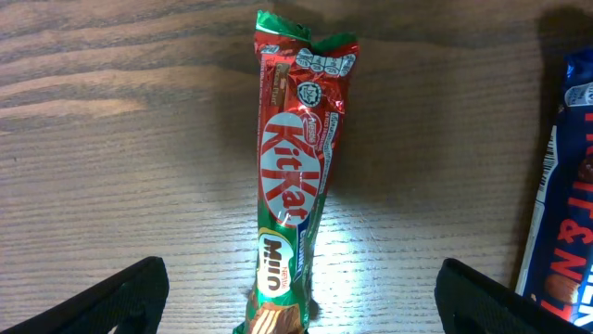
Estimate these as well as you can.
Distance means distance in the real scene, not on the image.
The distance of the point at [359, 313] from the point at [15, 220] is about 18 centimetres.
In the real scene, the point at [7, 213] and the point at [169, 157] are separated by 10 centimetres, point to point.
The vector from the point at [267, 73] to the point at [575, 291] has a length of 13 centimetres.
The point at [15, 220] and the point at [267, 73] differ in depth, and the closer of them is the point at [267, 73].
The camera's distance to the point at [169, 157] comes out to 14 centimetres.
